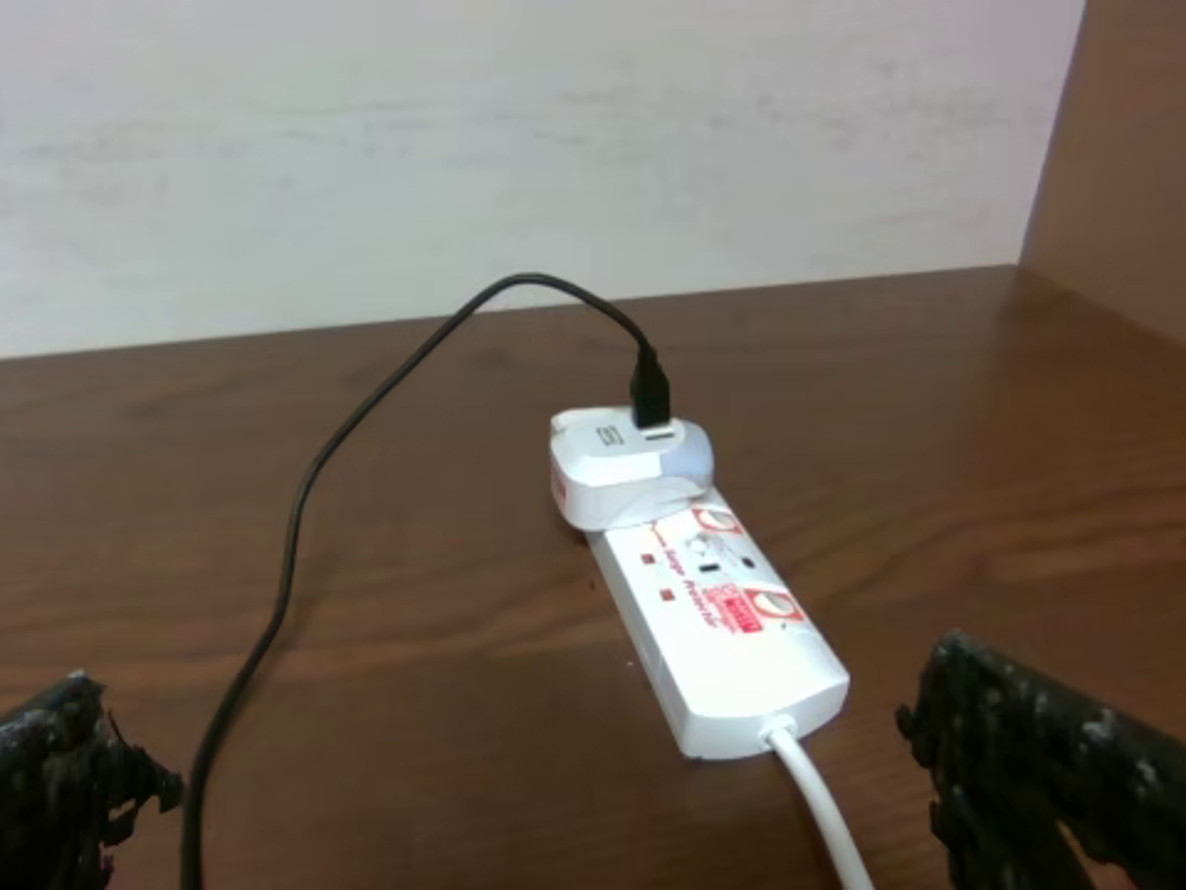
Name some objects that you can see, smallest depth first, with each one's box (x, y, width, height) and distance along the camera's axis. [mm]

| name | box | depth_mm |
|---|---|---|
| white USB charger | [551, 408, 319, 482] | 288 |
| white power strip | [588, 490, 262, 269] | 288 |
| black USB cable | [180, 272, 492, 618] | 354 |

